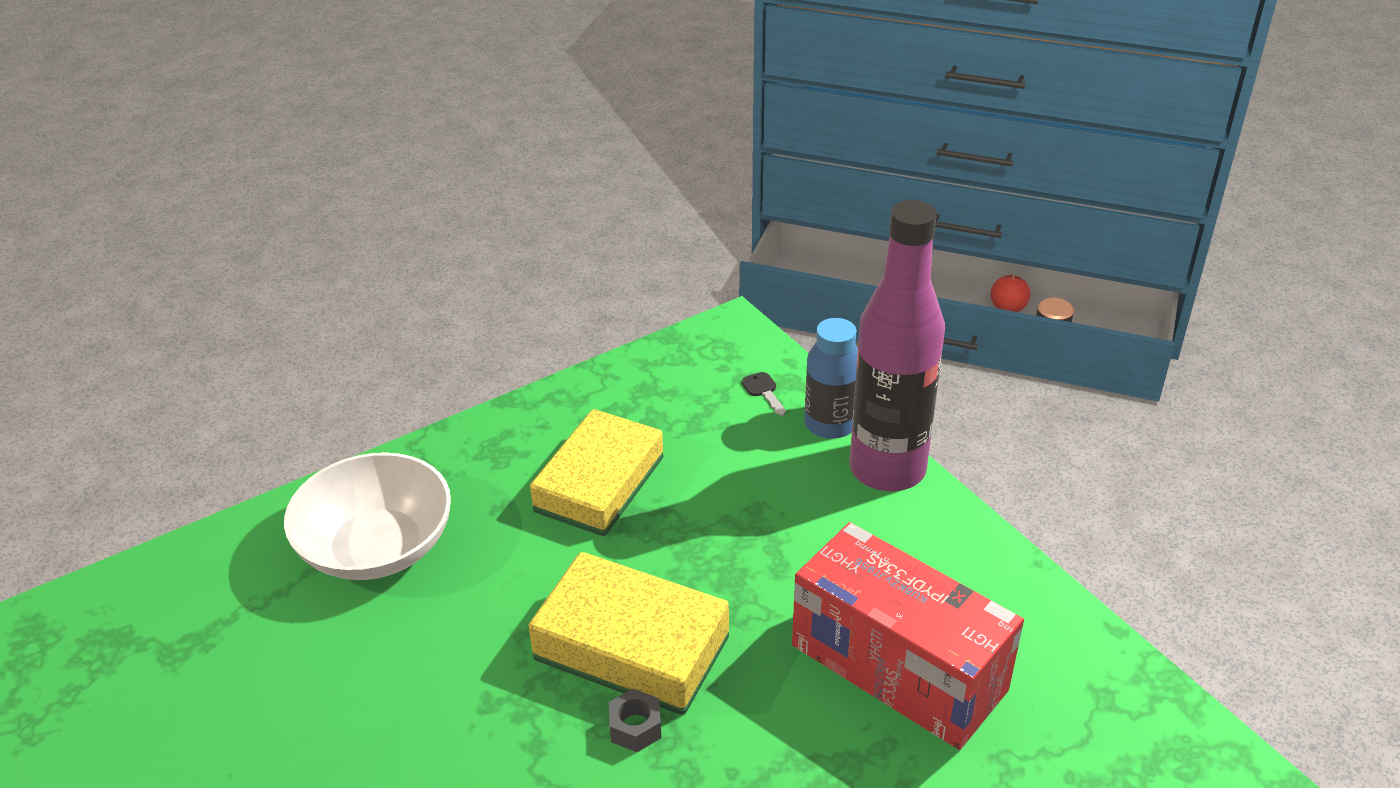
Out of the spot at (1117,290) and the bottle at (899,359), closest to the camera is the bottle at (899,359).
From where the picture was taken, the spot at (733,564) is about 0.97m away.
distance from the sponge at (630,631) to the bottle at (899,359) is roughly 0.26m
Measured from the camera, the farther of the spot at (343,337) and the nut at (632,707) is the spot at (343,337).
